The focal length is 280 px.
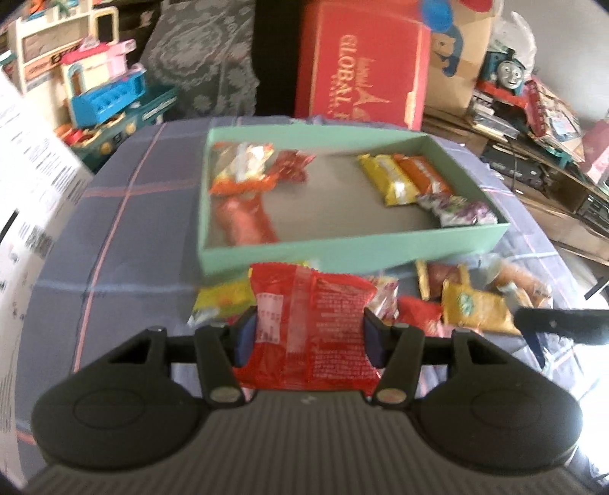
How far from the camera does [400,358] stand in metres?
0.08

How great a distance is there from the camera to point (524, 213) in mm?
457

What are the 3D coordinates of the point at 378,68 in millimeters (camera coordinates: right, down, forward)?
(180, -448, 605)

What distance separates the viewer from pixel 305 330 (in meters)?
0.14

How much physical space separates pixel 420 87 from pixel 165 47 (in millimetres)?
933

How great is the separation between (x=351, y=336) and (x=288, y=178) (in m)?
0.27

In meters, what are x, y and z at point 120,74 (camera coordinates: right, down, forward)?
(-0.599, -0.545, 0.633)

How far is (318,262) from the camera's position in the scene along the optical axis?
10.42 inches

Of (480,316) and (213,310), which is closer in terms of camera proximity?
(213,310)

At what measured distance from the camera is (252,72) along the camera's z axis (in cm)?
80.8

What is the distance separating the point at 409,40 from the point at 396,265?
2.078 ft

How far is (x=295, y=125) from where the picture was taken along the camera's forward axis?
0.40 meters

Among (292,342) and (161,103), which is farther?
(161,103)

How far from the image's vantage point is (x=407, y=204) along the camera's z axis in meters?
0.39

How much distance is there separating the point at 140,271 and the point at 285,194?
205 millimetres

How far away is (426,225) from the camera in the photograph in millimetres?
364

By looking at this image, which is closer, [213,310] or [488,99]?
[213,310]

